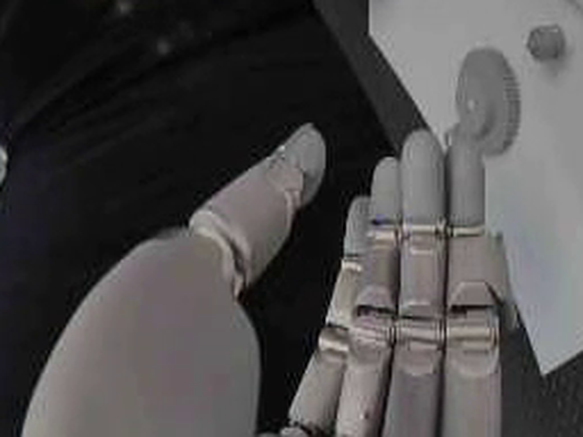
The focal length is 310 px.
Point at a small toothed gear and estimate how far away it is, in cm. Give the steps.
Pixel: (488, 94)
Edges: (488, 48), (488, 153)
Apparent size = 153 - 48 = 105 px
True size ≈ 5.9 cm
Depth = focal length * true size / apparent size = 310 * 5.9 / 105 = 17.4 cm
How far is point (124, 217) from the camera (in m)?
0.967
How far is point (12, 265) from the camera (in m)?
1.017
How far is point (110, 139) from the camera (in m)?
1.179
